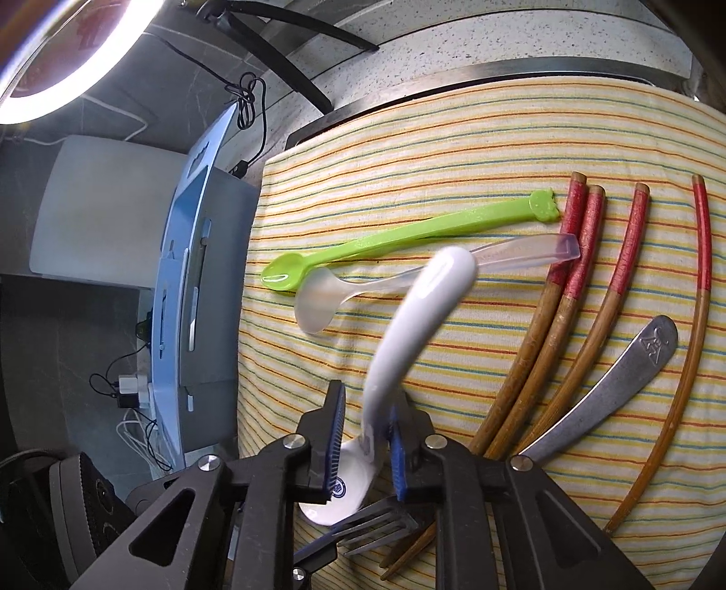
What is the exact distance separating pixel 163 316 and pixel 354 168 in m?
0.307

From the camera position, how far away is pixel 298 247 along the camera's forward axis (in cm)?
17.3

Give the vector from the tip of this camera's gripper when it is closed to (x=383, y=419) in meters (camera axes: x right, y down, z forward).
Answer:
(0.005, -0.001, -0.037)

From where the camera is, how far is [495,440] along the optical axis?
0.305 ft

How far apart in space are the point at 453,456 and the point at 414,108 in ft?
0.535

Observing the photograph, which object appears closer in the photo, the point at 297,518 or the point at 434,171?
the point at 434,171

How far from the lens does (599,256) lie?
7.5 centimetres

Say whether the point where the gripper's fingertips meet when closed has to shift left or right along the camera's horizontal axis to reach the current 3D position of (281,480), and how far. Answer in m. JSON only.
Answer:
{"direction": "left", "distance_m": 0.023}

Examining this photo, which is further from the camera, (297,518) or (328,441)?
(297,518)

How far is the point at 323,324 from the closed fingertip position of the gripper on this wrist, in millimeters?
47

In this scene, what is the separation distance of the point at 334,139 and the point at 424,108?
6.4 cm

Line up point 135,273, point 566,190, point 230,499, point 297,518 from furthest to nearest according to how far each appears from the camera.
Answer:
point 135,273 → point 297,518 → point 566,190 → point 230,499

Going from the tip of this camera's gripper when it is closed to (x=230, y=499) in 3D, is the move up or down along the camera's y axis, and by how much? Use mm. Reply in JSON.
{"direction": "down", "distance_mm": 17}

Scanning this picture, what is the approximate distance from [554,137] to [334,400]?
0.146 meters

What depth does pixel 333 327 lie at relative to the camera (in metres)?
0.150

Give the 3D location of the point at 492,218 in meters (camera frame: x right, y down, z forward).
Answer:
(0.051, -0.039, 0.099)

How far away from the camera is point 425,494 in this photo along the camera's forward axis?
6.4 cm

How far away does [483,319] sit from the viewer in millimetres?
104

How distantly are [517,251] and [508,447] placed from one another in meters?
0.076

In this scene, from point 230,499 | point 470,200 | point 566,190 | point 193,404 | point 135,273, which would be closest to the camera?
point 230,499

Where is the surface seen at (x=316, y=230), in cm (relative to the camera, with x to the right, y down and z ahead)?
(-3.0, -5.1, 16.3)

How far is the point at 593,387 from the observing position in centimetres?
7.2

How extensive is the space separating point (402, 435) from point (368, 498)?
8.1 cm

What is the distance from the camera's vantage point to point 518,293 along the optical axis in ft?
0.312

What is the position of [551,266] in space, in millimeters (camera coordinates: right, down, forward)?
(67, -18, 85)

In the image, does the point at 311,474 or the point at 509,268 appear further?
the point at 509,268

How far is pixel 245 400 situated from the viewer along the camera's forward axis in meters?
0.208
